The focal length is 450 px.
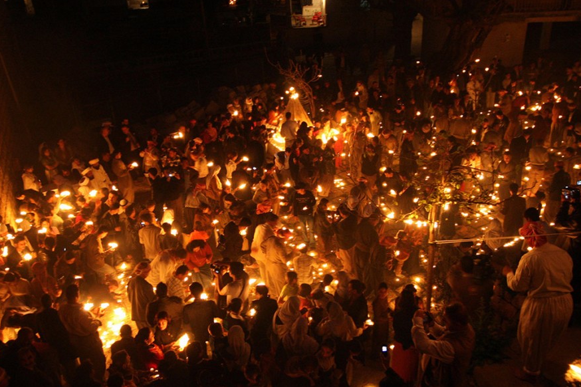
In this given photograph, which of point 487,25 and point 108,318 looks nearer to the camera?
point 108,318

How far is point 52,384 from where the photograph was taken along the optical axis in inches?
217

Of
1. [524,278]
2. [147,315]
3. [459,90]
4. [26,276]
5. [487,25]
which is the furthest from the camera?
[487,25]

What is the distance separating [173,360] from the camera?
5.32 metres

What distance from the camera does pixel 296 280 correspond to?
688 centimetres

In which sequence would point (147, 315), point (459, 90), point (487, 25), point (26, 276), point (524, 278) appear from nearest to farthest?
point (524, 278) < point (147, 315) < point (26, 276) < point (459, 90) < point (487, 25)

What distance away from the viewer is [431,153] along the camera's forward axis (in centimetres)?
942

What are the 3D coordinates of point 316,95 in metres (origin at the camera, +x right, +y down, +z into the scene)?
(0.97, -3.69, 16.99)

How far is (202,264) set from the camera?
781 cm

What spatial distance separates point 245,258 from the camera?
920 cm

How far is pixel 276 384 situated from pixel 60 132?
1446cm

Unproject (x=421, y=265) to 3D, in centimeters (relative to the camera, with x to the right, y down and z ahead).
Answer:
(255, 140, 881)

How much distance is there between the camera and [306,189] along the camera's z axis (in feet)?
30.1

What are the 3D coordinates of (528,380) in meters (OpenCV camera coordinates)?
(2.83, 2.21, 5.38)

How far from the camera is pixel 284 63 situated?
80.3 feet

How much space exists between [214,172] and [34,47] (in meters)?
17.8

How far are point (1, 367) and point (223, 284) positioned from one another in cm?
287

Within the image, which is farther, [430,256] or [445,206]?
[445,206]

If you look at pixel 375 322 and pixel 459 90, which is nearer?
pixel 375 322

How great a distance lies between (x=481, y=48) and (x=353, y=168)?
16.6m

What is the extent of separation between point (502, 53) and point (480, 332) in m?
22.3

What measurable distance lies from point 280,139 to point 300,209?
4.10 metres

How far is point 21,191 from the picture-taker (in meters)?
11.5
